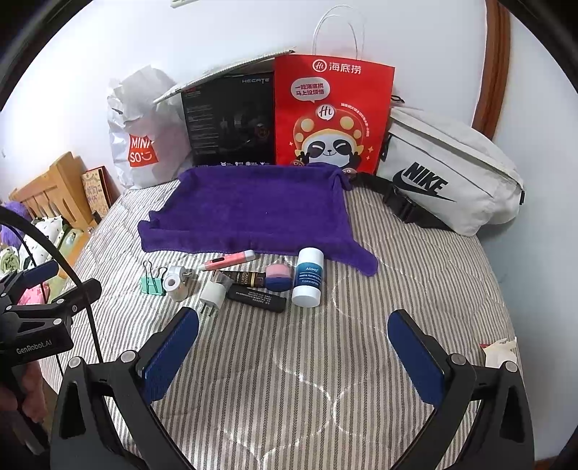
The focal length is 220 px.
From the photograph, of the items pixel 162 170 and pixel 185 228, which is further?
pixel 162 170

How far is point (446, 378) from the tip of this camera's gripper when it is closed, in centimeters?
9.3

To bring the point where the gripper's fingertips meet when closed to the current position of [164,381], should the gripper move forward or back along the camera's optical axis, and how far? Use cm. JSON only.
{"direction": "back", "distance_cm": 6.5}

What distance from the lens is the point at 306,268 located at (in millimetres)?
286

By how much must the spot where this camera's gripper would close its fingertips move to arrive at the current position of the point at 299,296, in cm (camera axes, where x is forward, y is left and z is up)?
(13.7, -0.6, -2.5)

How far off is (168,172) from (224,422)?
0.53 meters

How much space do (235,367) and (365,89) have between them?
499 mm

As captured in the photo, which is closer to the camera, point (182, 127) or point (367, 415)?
point (367, 415)

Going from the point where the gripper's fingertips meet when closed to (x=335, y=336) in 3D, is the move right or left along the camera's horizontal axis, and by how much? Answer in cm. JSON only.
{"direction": "right", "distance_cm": 5.1}

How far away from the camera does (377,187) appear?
45.1 cm

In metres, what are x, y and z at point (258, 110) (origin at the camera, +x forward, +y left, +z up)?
(0.397, 0.073, 0.280)

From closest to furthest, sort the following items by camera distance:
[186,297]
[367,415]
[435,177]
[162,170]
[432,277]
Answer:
[367,415], [186,297], [432,277], [435,177], [162,170]

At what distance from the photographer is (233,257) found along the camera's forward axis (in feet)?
1.05

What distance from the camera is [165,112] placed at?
1.222 ft

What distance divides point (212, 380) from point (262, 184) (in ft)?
1.24

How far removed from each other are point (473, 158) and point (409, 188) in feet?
0.52

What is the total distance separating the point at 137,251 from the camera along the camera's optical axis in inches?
13.52

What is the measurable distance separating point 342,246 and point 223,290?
0.17 meters

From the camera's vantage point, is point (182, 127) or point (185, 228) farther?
point (182, 127)

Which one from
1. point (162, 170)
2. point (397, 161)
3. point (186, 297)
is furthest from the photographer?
point (162, 170)

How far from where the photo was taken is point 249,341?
250mm

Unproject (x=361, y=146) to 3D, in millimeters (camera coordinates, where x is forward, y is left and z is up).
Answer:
(423, -144, 209)

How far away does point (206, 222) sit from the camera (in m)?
0.38

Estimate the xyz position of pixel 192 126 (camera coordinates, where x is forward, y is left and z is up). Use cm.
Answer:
(42.0, 23.3, 27.3)

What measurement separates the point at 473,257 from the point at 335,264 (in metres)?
0.30

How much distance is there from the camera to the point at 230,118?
1.348 feet

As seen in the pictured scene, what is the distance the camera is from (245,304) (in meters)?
0.29
